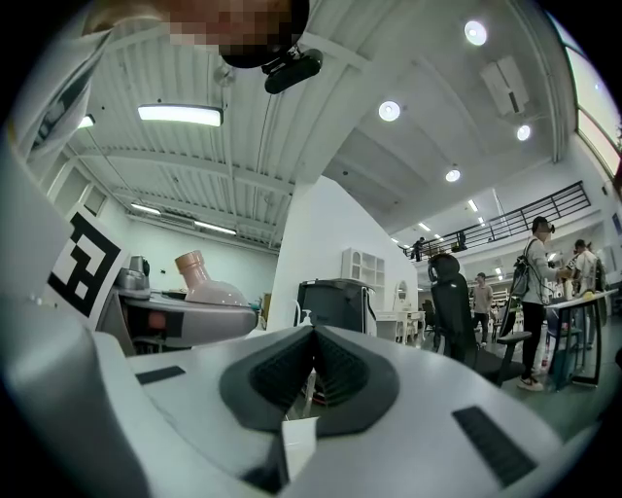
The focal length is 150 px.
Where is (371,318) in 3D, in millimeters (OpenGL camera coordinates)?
(544, -635, -1264)

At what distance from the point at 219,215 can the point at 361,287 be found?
363.8cm

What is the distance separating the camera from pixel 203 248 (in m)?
4.005

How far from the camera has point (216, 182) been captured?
2302mm

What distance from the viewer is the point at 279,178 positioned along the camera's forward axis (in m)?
2.183

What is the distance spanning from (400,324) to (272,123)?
418.0 centimetres

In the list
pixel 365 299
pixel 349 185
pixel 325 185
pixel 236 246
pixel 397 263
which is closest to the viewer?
pixel 365 299

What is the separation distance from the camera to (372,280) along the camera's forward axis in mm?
2772

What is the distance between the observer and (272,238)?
3.911 metres

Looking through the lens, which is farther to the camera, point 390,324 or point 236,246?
point 236,246

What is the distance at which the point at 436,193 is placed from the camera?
4902 mm

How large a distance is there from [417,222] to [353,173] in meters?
3.603

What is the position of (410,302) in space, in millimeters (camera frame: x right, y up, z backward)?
(2611, -1401, -3439)

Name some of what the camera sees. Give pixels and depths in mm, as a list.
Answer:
- bottle [212, 287]: 128 mm

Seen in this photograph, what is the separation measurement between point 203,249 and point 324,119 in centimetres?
473.1

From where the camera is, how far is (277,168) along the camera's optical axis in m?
1.987

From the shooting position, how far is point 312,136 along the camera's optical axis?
4.714ft

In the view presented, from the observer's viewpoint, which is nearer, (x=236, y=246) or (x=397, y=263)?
(x=397, y=263)
